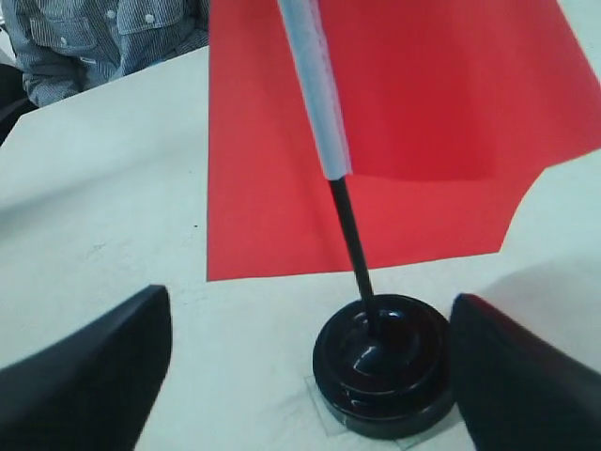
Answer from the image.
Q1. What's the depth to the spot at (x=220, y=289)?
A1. 274 millimeters

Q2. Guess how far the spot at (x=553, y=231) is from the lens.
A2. 233 millimeters

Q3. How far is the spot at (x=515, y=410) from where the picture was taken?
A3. 74 millimeters

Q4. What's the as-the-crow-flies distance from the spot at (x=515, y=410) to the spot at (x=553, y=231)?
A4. 185 millimeters

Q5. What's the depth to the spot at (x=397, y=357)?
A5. 183 millimeters

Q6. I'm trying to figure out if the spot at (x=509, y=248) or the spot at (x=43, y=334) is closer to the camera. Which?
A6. the spot at (x=509, y=248)

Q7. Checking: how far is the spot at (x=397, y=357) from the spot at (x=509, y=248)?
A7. 91 millimeters

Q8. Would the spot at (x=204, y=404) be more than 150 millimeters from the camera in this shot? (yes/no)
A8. yes

